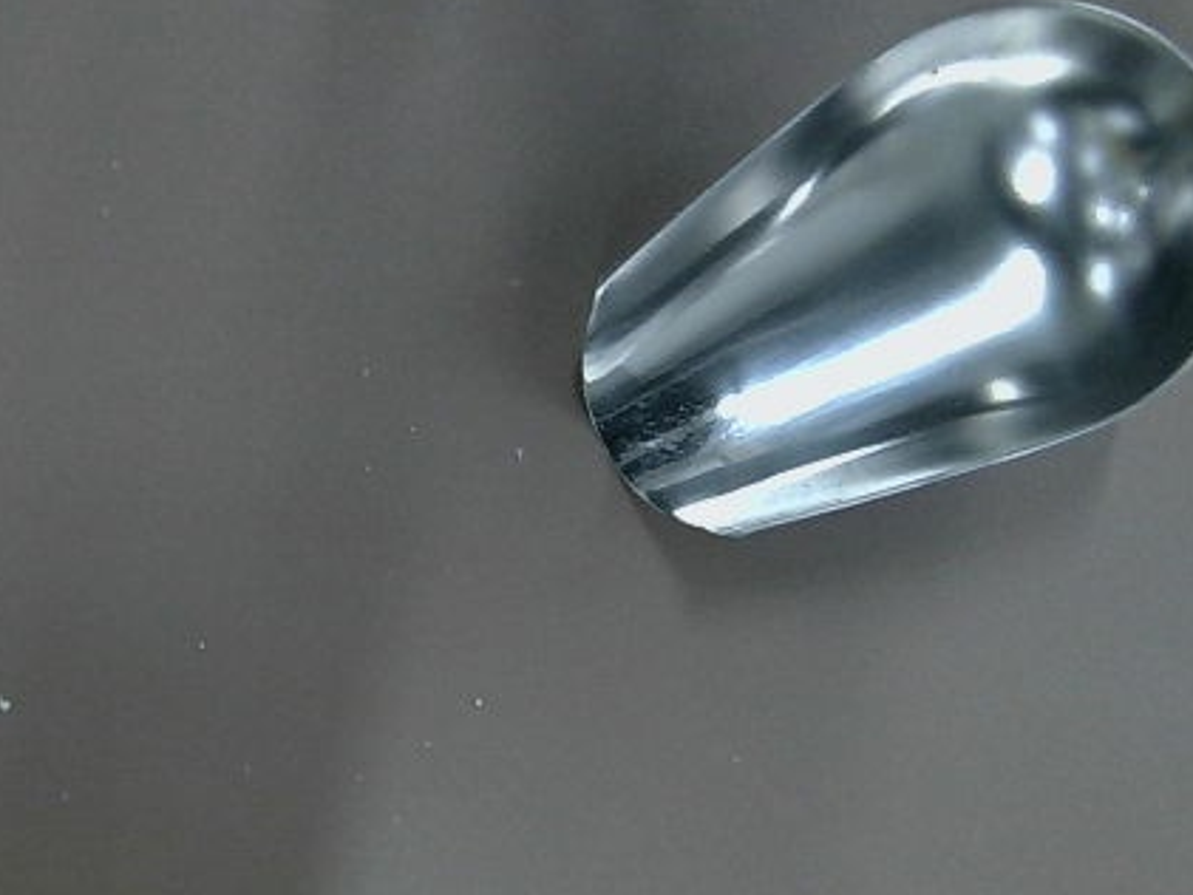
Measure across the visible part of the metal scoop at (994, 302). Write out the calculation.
True size ≈ 9.7 cm
Edge pixels: (906, 39), (1042, 445)
Size in the image = sqrt((1042 - 906)^2 + (445 - 39)^2) = 428 px
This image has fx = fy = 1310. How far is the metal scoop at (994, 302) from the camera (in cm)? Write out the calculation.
Depth = focal length * true size / size in the image = 1310 * 9.7 / 428 = 29.7 cm
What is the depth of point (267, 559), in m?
0.331
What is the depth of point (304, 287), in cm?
33.3
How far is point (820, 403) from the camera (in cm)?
31.2
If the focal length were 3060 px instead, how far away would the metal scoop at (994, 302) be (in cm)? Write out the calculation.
Depth = focal length * true size / size in the image = 3060 * 9.7 / 428 = 69.4 cm
